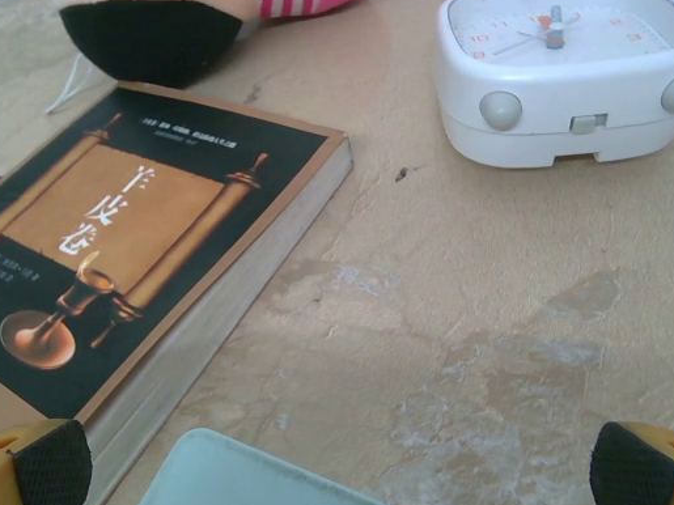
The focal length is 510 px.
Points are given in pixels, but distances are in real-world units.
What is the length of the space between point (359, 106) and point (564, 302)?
138 mm

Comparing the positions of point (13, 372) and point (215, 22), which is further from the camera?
point (215, 22)

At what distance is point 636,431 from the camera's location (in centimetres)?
8.4

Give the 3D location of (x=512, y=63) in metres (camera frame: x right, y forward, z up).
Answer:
(0.064, 0.188, 0.069)

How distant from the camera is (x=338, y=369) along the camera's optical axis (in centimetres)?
16.6

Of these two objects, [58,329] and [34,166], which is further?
[34,166]

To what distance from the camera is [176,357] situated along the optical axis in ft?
0.529

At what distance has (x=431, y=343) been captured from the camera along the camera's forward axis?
16.7 cm

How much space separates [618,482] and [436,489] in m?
0.063

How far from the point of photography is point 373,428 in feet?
0.499

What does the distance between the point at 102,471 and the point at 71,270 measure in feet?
0.237

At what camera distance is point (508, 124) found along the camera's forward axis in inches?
7.07

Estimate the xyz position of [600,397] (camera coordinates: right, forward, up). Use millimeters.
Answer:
(77, 148, -43)

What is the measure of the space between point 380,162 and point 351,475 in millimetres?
131

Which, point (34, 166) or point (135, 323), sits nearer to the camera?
point (135, 323)

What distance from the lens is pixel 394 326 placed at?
0.173 metres

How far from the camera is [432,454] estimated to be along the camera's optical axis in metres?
0.145

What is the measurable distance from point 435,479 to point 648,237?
0.115 metres

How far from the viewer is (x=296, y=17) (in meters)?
0.313

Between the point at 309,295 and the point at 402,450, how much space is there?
6.4cm

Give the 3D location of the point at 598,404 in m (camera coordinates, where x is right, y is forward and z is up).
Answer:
(0.076, 0.147, -0.044)
